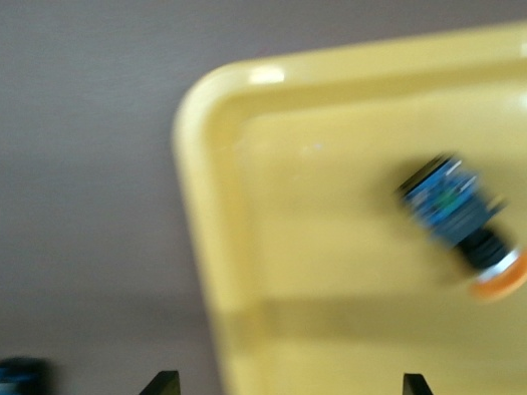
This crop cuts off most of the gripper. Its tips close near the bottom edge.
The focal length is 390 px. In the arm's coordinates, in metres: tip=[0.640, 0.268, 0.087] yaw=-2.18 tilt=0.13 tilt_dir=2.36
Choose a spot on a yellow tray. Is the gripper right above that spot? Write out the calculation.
Yellow tray: at (327, 331)
Going straight down, the gripper lands at: (305, 300)
Gap right in the picture ≈ 0.013 m
Gap up in the picture ≈ -0.021 m
Picture right, in the arm's axes = (cos(yaw), sin(yaw)) = (cos(-2.18), sin(-2.18)) = (-0.572, -0.820)
Picture up, in the arm's axes = (-sin(yaw), cos(yaw)) = (0.820, -0.572)
Move = gap right × picture right + gap up × picture up = 0.013 × (-0.572, -0.820) + (-0.021) × (0.820, -0.572) = (-0.025, 0.001) m
Target = tip + move = (0.640, 0.268) + (-0.025, 0.001) = (0.615, 0.269) m
Distance to move = √((-0.025)² + 0.001²) = 0.025 m
Lined up (within 0.02 m)? 0.025 ≥ 0.02, so no
